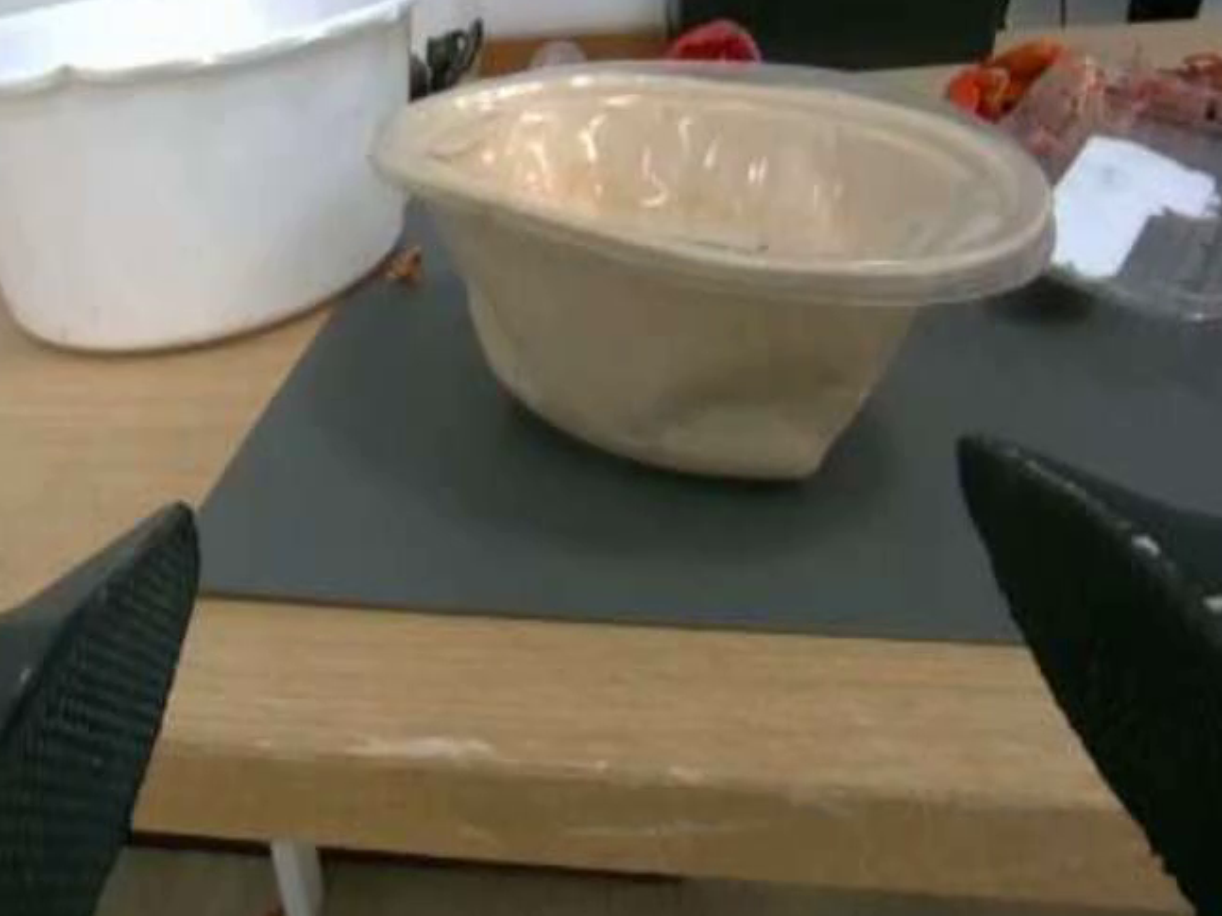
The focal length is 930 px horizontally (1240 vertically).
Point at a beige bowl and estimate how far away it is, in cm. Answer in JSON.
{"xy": [701, 257], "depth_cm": 21.1}
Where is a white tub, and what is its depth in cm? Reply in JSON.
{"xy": [159, 144], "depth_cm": 33.6}
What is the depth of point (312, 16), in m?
0.501
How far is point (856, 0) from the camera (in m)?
0.648
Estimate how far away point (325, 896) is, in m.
1.147
